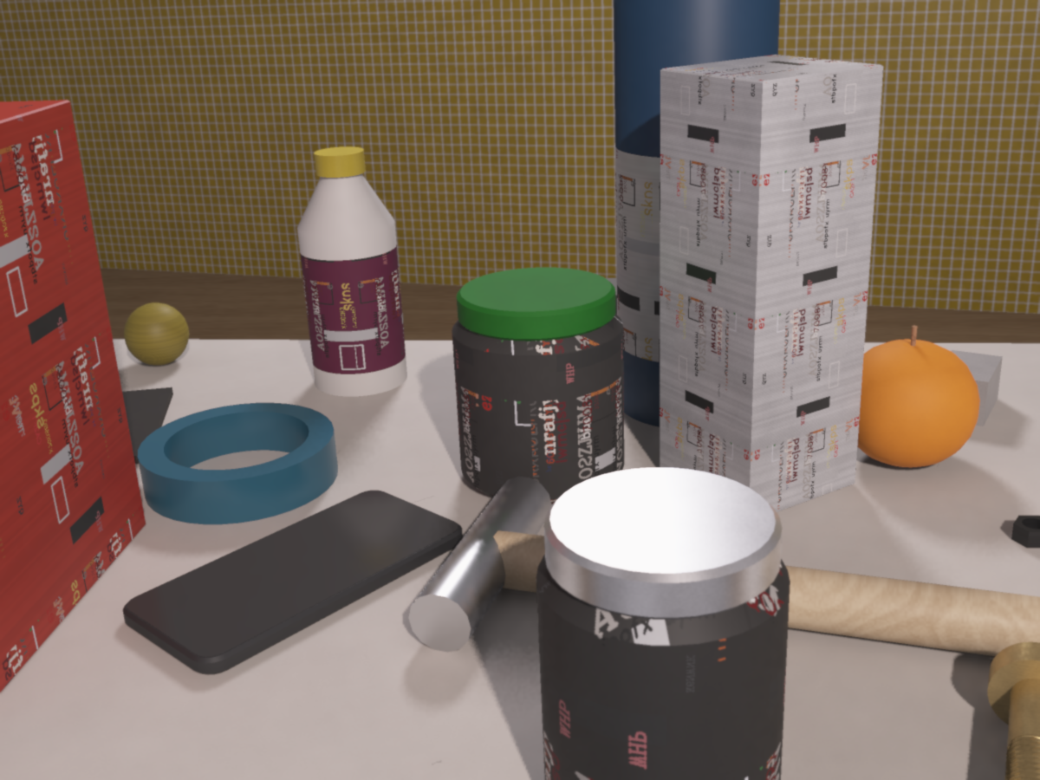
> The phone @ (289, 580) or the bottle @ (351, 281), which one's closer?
The phone is closer to the camera.
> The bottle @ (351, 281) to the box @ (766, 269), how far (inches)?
Best guess: 11.3 inches.
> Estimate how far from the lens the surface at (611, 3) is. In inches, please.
136.4 inches or so.
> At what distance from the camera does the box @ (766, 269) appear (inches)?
It's 20.7 inches away.
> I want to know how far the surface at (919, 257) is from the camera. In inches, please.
Estimated at 136.6 inches.
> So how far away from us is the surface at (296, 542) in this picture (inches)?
Roughly 21.8 inches from the viewpoint.
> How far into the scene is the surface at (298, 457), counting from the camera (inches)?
Close to 23.8 inches.
